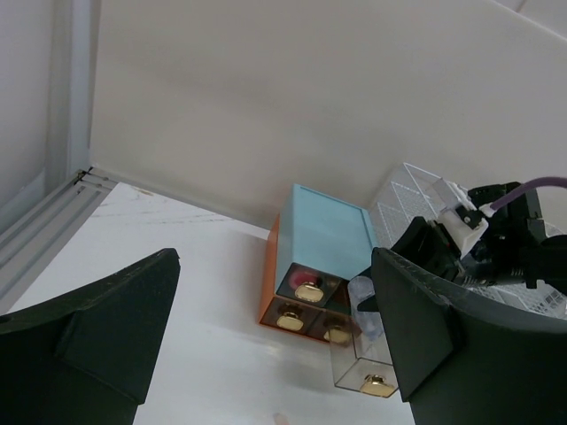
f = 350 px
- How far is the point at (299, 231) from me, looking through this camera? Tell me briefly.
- Maybe 54.4 cm.
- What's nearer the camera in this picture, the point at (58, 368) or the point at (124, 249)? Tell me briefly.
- The point at (58, 368) is the nearer one.
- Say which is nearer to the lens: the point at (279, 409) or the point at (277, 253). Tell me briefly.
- The closer one is the point at (279, 409).
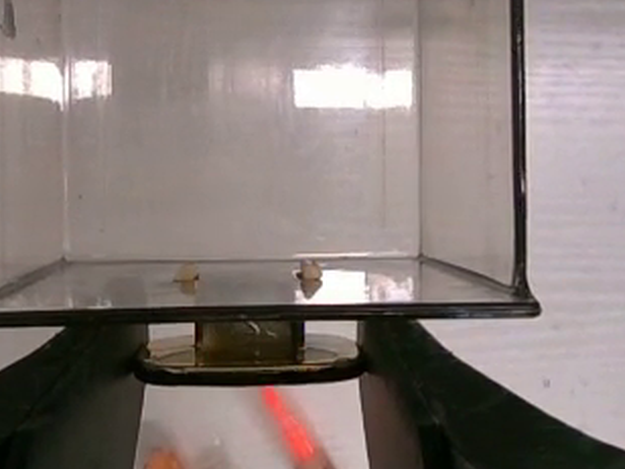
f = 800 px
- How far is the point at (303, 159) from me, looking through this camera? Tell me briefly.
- Maybe 25.1 cm.
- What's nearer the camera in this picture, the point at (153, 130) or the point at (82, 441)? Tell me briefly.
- The point at (82, 441) is the nearer one.
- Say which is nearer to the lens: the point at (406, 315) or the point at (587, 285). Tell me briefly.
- The closer one is the point at (406, 315).
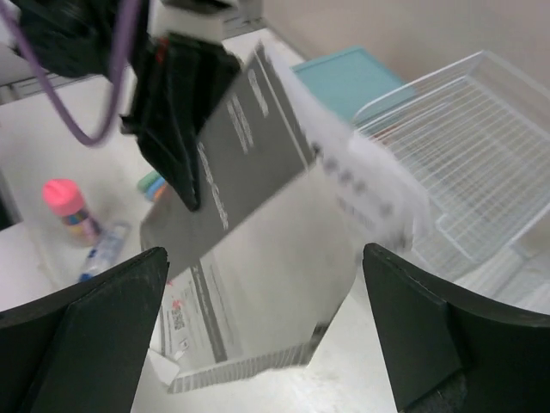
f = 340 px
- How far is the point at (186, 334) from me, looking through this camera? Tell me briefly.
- Maybe 30.7 cm.
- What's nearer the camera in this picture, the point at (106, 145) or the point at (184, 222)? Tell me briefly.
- The point at (184, 222) is the nearer one.
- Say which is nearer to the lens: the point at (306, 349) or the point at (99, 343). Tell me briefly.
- The closer one is the point at (99, 343).
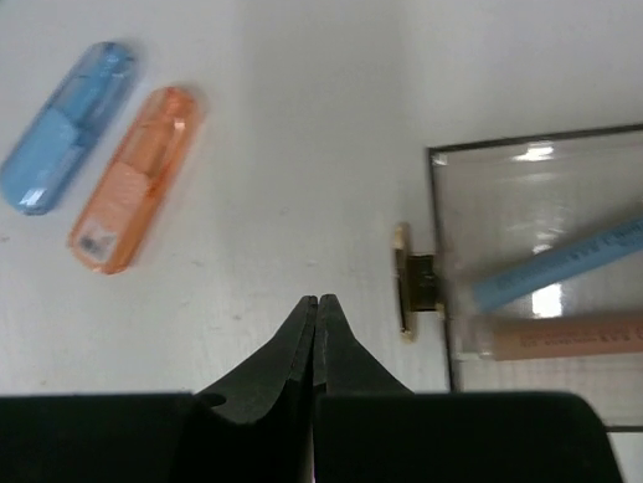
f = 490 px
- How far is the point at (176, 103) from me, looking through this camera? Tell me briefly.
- Maybe 20.2 cm.
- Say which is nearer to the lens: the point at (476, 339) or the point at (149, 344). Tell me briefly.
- The closer one is the point at (476, 339).
